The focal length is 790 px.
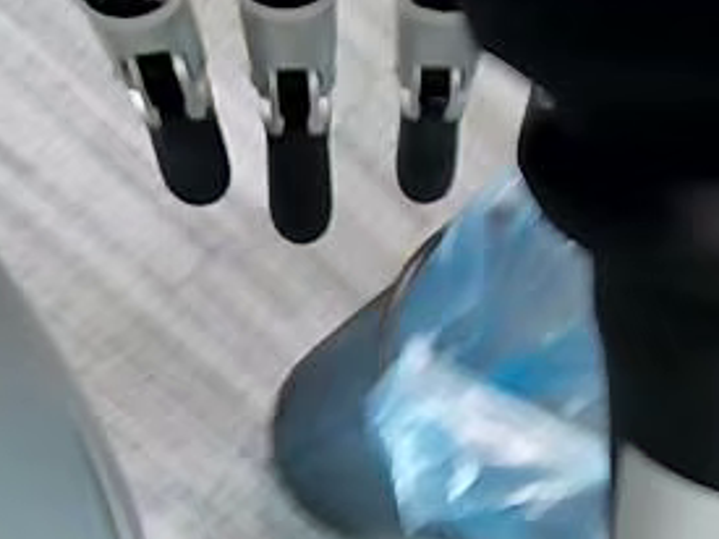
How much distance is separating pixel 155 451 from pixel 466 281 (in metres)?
0.283

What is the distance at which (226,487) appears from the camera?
573 millimetres

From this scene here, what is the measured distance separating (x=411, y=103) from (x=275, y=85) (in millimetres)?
27

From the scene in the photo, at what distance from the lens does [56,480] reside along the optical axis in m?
0.181

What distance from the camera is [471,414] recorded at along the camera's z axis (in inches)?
13.17

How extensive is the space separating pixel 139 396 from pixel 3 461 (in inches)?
16.20

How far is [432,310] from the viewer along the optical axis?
0.398 metres

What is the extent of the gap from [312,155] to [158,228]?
0.459 m

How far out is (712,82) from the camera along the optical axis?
0.046 meters

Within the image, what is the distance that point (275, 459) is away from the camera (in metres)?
0.596

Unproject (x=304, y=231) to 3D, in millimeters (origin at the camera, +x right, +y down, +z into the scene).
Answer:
(-13, -9, 197)

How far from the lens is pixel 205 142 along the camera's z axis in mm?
175

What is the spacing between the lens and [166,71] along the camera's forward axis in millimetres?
151

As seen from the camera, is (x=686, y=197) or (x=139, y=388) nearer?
(x=686, y=197)

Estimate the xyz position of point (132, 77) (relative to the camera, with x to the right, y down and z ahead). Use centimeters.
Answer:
(-4.2, -3.5, 15.2)

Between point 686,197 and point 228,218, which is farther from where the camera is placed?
point 228,218

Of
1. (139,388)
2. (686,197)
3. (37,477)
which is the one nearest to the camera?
(686,197)

